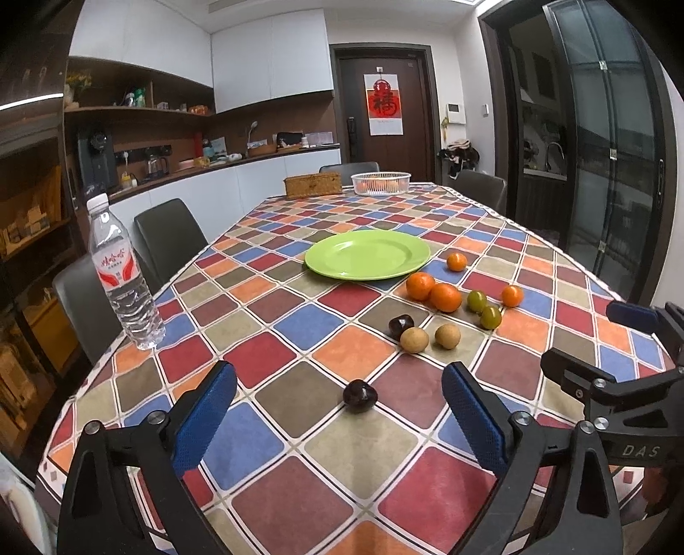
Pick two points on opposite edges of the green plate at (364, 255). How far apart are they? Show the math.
True size ≈ 21.8 cm
Edge pixels: (305, 255), (430, 255)
Size in the image = 430 - 305 = 125 px
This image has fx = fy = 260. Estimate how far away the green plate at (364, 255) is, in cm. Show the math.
Depth = focal length × true size / size in the image = 260 × 21.8 / 125 = 45.3 cm
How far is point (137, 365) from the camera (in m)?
0.269
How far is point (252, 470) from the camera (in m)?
0.162
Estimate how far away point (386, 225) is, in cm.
64.3
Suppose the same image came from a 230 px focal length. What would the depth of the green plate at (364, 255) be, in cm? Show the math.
Depth = focal length × true size / size in the image = 230 × 21.8 / 125 = 40.1 cm
